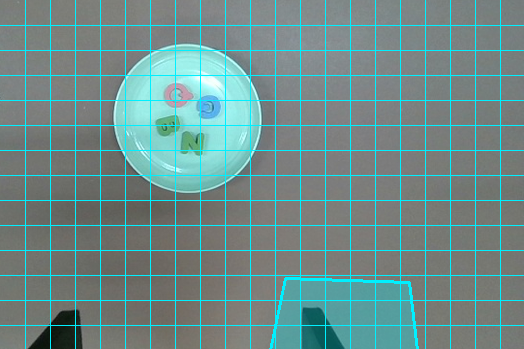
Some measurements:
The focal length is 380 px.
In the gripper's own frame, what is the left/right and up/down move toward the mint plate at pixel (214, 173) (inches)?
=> right 0.5 inches, up 1.0 inches
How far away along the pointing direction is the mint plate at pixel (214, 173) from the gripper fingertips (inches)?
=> 14.7 inches
